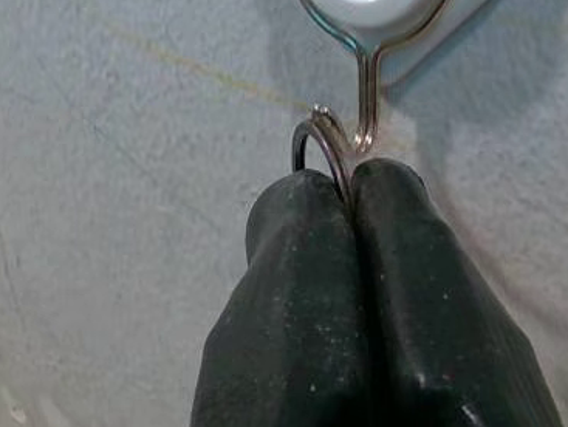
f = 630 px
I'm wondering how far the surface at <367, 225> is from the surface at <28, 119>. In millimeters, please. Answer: 142 millimeters
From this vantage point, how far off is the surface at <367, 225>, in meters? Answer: 0.088 meters
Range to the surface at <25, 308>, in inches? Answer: 9.6 inches
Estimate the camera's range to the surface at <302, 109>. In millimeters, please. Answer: 130 millimeters
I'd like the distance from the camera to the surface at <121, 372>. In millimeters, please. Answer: 219 millimeters
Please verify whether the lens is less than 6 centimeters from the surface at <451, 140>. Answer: nope
